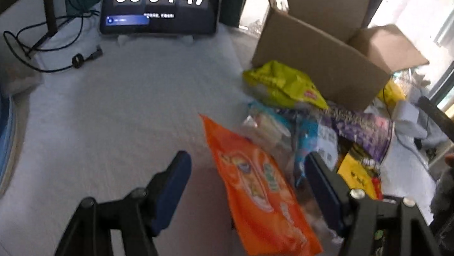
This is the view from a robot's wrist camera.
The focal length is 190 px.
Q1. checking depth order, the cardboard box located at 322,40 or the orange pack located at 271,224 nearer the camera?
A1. the orange pack

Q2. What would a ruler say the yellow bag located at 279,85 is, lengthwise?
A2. approx. 0.13 meters

